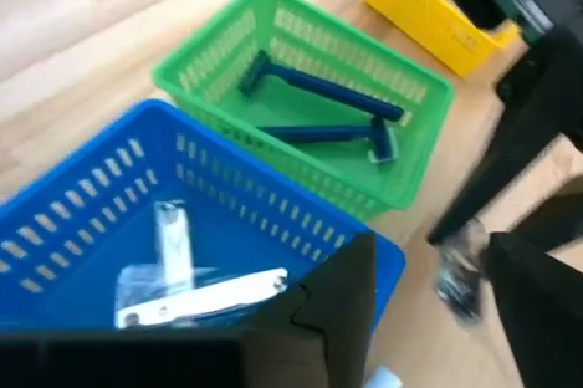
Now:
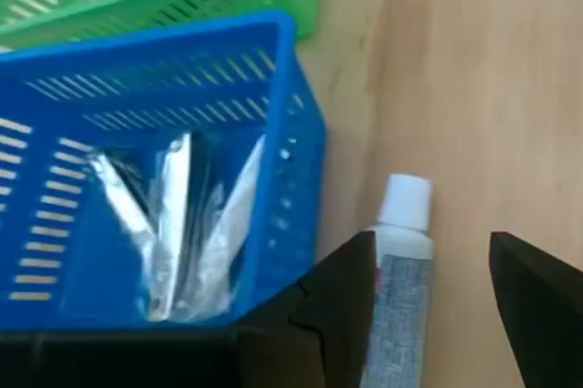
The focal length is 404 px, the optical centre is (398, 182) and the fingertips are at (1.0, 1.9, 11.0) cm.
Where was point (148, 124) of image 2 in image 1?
[207, 194]
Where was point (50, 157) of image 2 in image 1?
[133, 180]
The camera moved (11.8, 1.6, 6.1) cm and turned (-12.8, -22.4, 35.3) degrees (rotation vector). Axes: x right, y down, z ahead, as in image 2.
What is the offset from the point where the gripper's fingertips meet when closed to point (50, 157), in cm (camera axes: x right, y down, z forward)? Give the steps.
Same point in image 1: (133, 180)
Lens distortion: small
Corrected for the turn = (133, 180) rotated by (12.8, 22.4, -35.3) degrees = (328, 188)
Shift in x = 328 - 50 = 278 px
Pixels from centre = 328 - 398 = -70 px
Depth = (focal length * move right - pixels from centre * move ahead) / shift = (404 * 11.8 - (-70) * 6.1) / 278 = (4767.2 - (-427)) / 278 = 5194.2 / 278 = 18.7 cm
Right of the camera: about -16.4 cm
Down from the camera: about -1.2 cm
From the fingertips = (right, down, depth) - fingertips = (-16.4, -1.2, 18.7) - (1.0, 1.9, 11.0) = (-17.4, -3.1, 7.7) cm
Between the fingers? no
